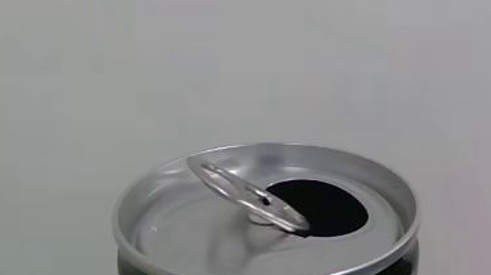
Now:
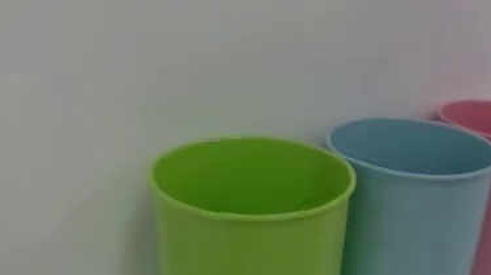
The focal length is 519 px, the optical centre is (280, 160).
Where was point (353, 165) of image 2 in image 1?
out of view
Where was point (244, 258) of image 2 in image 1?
out of view
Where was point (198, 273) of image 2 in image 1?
out of view
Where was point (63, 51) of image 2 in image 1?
out of view
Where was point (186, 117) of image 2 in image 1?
out of view
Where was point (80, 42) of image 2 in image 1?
out of view
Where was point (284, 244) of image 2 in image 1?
out of view
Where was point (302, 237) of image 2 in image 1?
out of view
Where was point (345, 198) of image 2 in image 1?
out of view
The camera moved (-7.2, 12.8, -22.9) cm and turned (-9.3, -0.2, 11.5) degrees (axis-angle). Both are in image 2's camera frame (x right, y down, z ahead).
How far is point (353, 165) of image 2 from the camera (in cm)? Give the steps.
Same point in image 1: out of view, so can't triangulate
Depth by eye ≈ 44.1 cm
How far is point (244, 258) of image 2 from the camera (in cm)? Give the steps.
Same point in image 1: out of view, so can't triangulate
Depth by eye ≈ 35.6 cm
